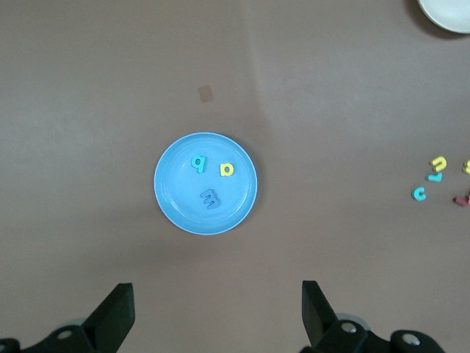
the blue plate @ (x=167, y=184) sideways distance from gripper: left: 0.128 m
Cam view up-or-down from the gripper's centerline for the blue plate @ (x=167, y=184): up
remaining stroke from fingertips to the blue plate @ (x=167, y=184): 0.397 m
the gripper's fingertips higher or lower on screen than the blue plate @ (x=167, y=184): lower
